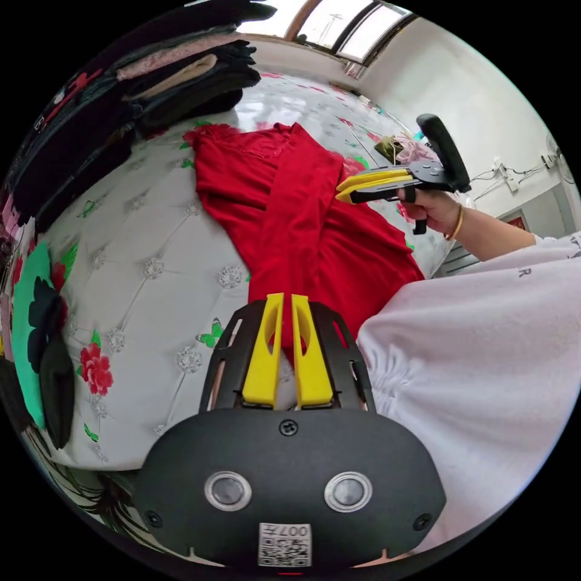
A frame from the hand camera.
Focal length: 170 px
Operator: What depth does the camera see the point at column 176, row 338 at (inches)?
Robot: 6.8
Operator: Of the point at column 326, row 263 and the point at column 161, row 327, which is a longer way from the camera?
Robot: point at column 326, row 263
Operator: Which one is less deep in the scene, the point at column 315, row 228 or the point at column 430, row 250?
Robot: point at column 315, row 228
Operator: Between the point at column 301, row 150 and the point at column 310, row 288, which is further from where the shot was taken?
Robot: point at column 301, row 150
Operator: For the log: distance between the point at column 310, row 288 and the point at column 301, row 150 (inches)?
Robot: 12.8
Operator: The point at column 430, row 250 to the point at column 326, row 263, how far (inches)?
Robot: 14.7
